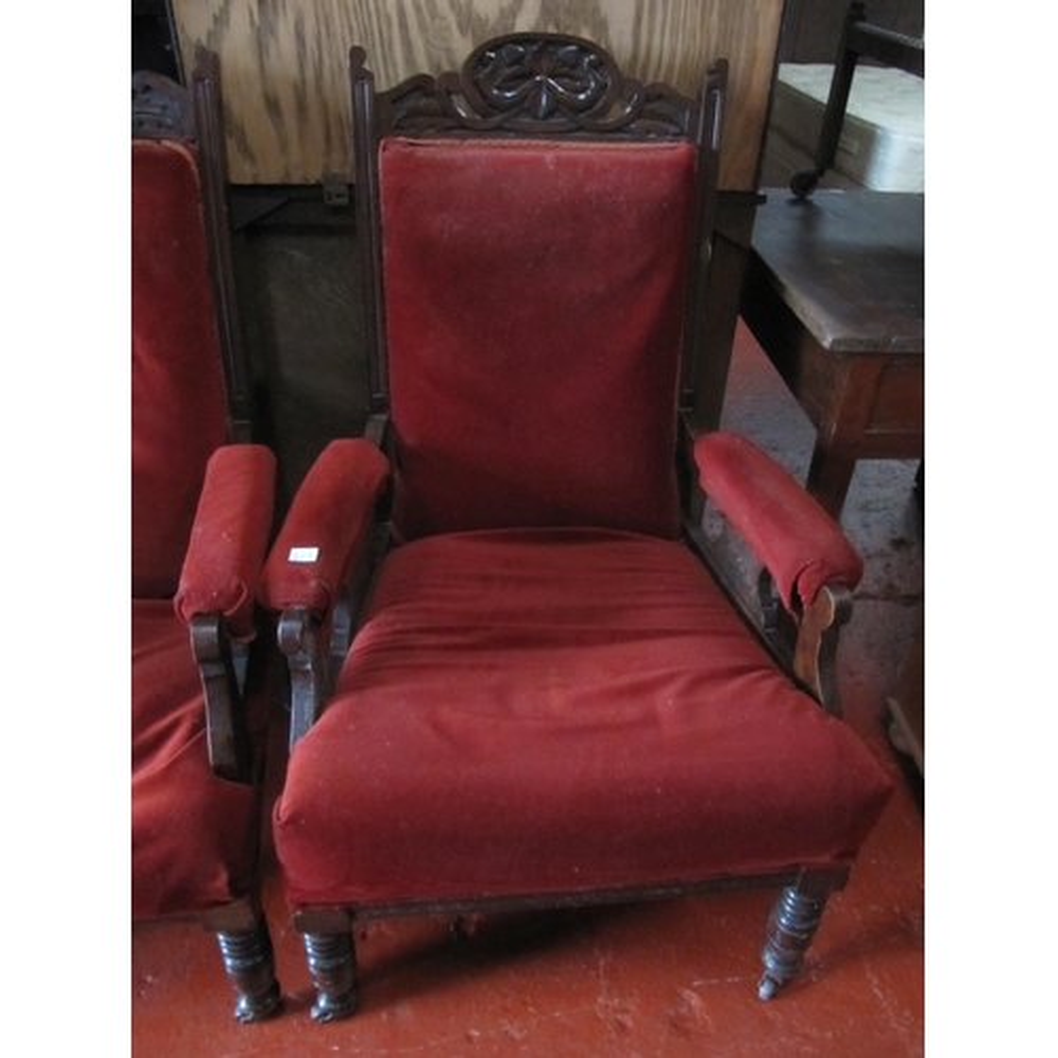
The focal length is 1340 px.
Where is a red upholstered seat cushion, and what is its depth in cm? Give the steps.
Pixel: (559, 733)
Edge pixels: (297, 745), (851, 733)
Apparent span = √((851 - 297)² + (745 - 733)²) = 554 px
True span ≈ 53.8 cm
Distance = focal length × true span / apparent span = 1340 × 53.8 / 554 = 130.1 cm
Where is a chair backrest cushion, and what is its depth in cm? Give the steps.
Pixel: (170, 360)
Edge pixels: (166, 593), (170, 144)
Apparent span = √((170 - 166)² + (593 - 144)²) = 449 px
True span ≈ 50.8 cm
Distance = focal length × true span / apparent span = 1340 × 50.8 / 449 = 151.6 cm
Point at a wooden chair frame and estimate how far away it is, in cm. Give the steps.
Pixel: (540, 119)
Edge pixels: (532, 34), (566, 906)
Apparent span = √((566 - 532)² + (906 - 34)²) = 873 px
True span ≈ 98.1 cm
Distance = focal length × true span / apparent span = 1340 × 98.1 / 873 = 150.6 cm
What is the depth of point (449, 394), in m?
1.583
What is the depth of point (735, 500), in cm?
147.0
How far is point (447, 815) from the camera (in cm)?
124.7
